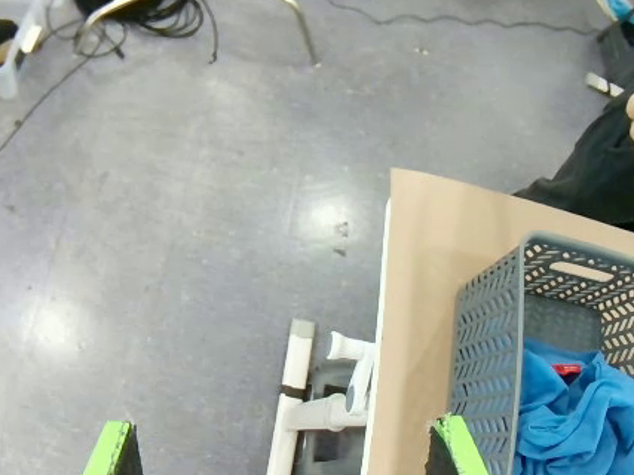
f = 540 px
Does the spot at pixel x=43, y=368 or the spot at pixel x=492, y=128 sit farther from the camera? the spot at pixel x=492, y=128
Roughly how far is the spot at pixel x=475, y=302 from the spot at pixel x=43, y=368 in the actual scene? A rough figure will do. 1.1 m
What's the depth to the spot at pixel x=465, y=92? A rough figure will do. 1.8 m
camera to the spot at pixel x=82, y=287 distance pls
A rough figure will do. 1.3 m
